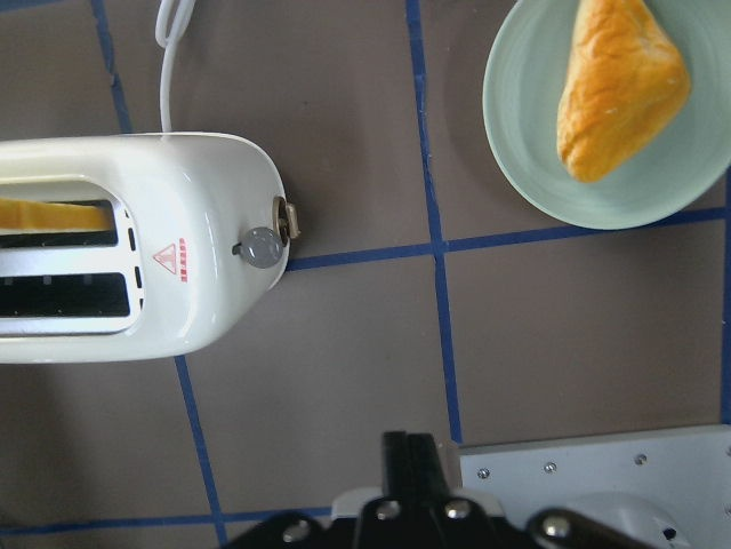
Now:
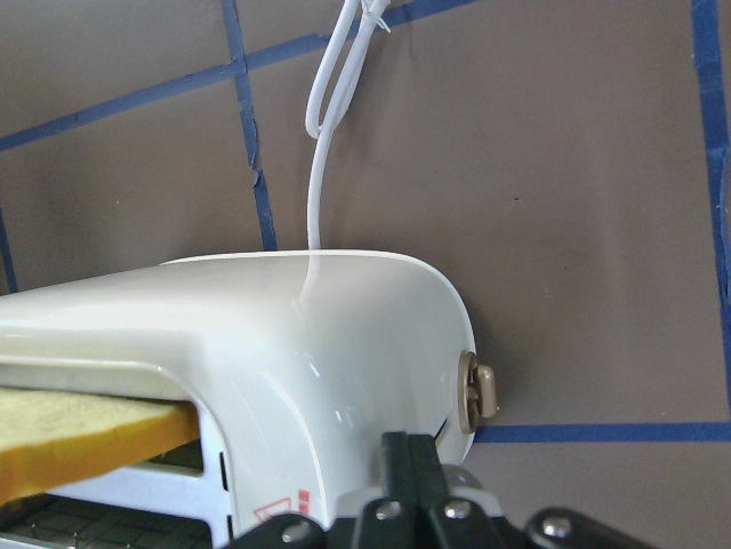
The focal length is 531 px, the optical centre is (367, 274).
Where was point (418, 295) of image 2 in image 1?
[242, 158]
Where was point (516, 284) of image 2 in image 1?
[309, 160]
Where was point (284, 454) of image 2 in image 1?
[170, 220]
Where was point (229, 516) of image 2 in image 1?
[136, 267]
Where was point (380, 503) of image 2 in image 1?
on the gripper
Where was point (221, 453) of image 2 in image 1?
[129, 229]
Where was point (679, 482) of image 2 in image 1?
[405, 280]
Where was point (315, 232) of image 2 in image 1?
[167, 119]
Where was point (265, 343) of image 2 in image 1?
[154, 161]
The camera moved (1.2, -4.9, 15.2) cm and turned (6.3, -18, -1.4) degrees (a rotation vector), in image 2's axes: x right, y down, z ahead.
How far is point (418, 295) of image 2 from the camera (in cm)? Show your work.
In image 1: (242, 158)
Lens distortion: small
Without the rotation = (242, 158) rotated by (-6.3, 18, 1.4) degrees = (414, 219)
Shift in y = 219 - 295 = -76 px
Pixels from centre = 219 - 274 = -55 px
Depth = (focal length * move down - pixels from centre * move ahead) / shift = (531 * (-4.9) - (-55) * 15.2) / (-76) = (-2601.9 - (-836)) / (-76) = -1765.9 / (-76) = 23.2 cm
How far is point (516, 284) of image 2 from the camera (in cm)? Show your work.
In image 1: (309, 160)
Lens distortion: small
Without the rotation = (309, 160) rotated by (-6.3, 18, 1.4) degrees = (479, 220)
Shift in y = 220 - 284 = -64 px
Pixels from centre = 220 - 274 = -54 px
Depth = (focal length * move down - pixels from centre * move ahead) / shift = (531 * (-4.9) - (-54) * 15.2) / (-64) = (-2601.9 - (-820.8)) / (-64) = -1781.1 / (-64) = 27.8 cm
